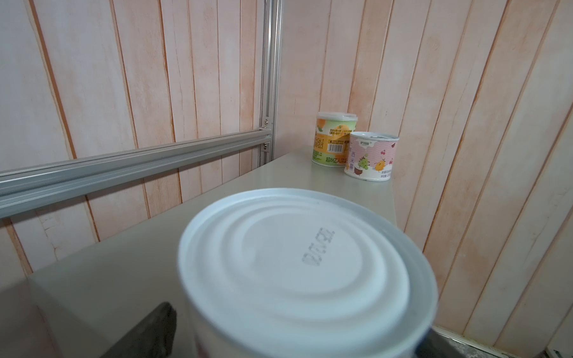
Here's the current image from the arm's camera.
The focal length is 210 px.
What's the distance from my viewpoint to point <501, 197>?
0.471 metres
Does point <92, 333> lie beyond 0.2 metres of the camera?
No
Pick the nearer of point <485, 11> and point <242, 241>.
Point <242, 241>
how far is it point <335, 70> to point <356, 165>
0.287 metres
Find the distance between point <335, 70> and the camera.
0.532 metres
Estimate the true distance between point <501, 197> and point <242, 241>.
0.619 metres
